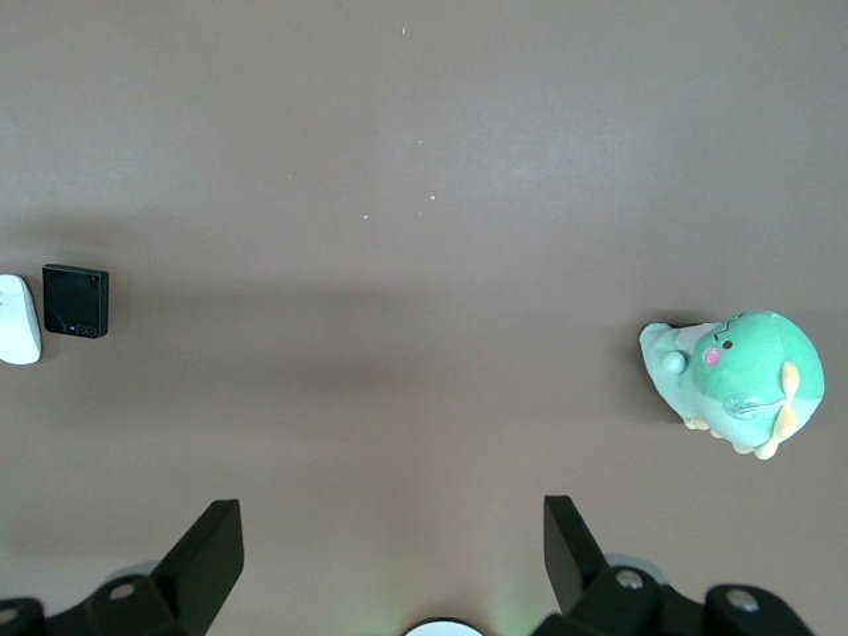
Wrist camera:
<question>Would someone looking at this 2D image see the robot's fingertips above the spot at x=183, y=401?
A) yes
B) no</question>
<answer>B</answer>
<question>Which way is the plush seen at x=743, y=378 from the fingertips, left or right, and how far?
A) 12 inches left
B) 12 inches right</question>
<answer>B</answer>
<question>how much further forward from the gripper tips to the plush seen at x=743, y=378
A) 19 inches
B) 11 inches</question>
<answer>B</answer>
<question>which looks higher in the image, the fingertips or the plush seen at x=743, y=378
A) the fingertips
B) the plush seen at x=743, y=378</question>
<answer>B</answer>
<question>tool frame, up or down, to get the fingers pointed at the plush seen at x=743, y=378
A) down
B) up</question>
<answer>A</answer>
